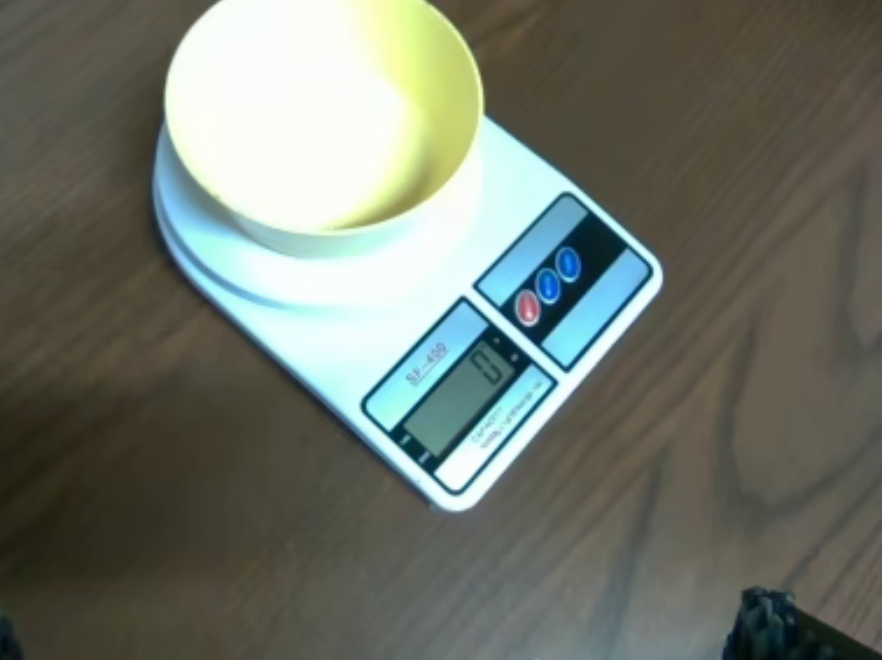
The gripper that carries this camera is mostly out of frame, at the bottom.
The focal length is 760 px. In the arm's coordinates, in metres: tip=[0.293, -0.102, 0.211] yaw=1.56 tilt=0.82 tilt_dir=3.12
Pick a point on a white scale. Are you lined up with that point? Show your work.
White scale: at (442, 332)
Where the gripper would land if it went straight down: (363, 657)
Offset right in the picture ~ 0.031 m
Offset up in the picture ~ 0.130 m
Picture right, in the arm's axes = (cos(yaw), sin(yaw)) = (cos(1.56), sin(1.56)) = (0.011, 1.000)
Picture up, in the arm's axes = (-sin(yaw), cos(yaw)) = (-1.000, 0.011)
Move = offset right * picture right + offset up * picture up = 0.031 * (0.011, 1.000) + 0.130 * (-1.000, 0.011) = (-0.130, 0.032) m
New position = tip + move = (0.293, -0.102) + (-0.130, 0.032) = (0.163, -0.070) m
Length of the move = sqrt((-0.130)**2 + 0.032**2) = 0.134 m
Lined up (within 0.02 m)? 0.134 >= 0.02, so no
